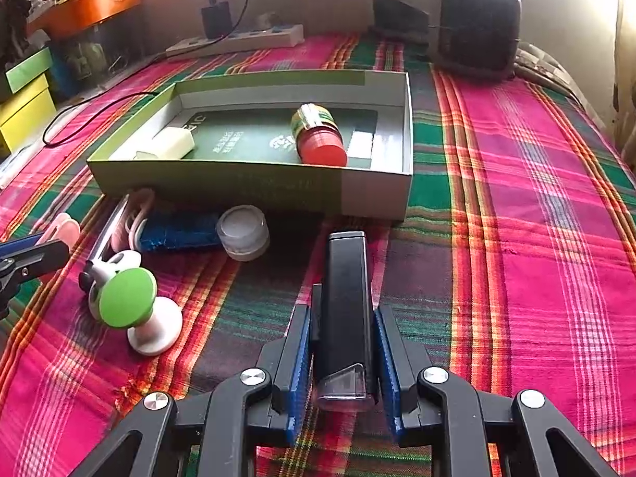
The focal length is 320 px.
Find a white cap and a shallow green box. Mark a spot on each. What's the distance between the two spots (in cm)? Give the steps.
White cap: pixel (241, 229), depth ≈ 16.3 cm
Shallow green box: pixel (224, 172), depth ≈ 17.7 cm
Offset in the image plane ≈ 3.7 cm
Depth offset = 17.7 − 16.3 = 1.4 cm
Distance = √(offset in the image plane² + depth offset²) = √(3.7² + 1.4²) = 4.0 cm
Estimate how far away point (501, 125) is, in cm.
27.0
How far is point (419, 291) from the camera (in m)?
0.15
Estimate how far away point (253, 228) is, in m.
0.16
